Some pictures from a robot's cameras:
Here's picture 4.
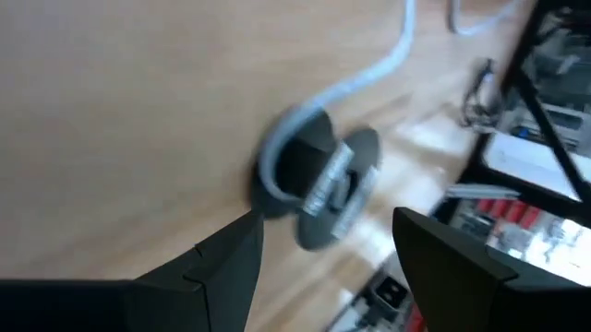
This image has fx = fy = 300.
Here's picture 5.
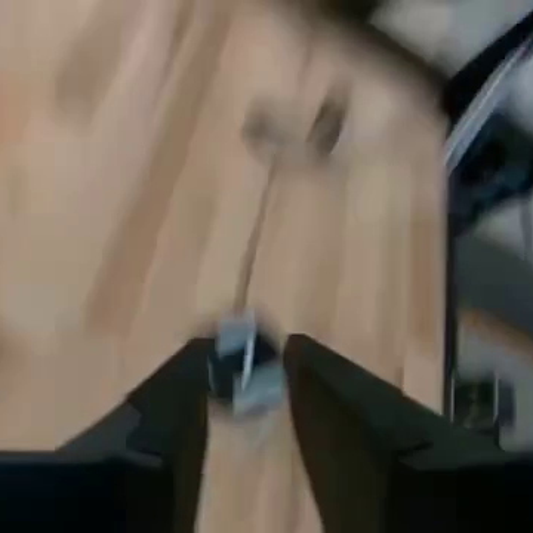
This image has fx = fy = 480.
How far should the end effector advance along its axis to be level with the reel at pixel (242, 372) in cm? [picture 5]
Something like 22.1 centimetres.
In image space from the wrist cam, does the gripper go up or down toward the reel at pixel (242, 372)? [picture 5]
Nudge it down.
